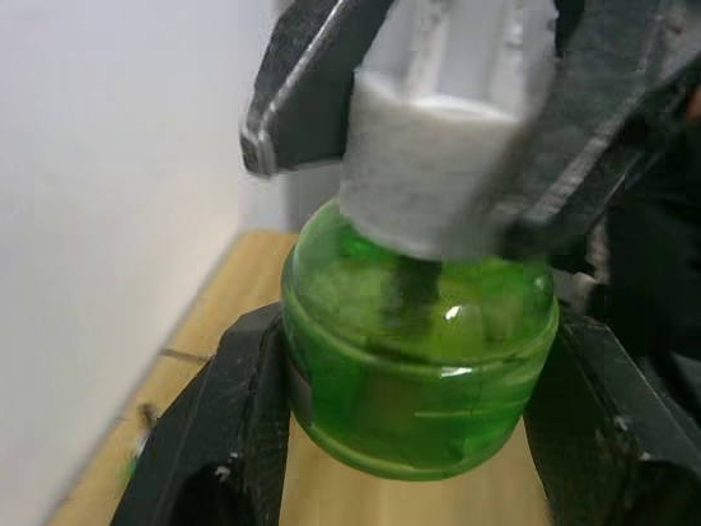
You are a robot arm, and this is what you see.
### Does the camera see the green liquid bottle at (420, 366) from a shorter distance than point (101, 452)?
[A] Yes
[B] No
[A]

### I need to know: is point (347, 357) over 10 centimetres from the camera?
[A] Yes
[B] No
[B]

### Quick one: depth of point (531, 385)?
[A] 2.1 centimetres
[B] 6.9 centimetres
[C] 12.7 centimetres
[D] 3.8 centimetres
[B]

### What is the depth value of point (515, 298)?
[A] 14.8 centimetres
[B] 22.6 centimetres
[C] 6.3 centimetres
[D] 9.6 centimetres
[C]

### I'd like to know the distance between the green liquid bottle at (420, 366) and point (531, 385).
1.9 centimetres.

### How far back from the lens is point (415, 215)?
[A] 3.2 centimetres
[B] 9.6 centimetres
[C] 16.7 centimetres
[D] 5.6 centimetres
[D]

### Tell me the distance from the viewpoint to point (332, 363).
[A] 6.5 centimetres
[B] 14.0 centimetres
[A]

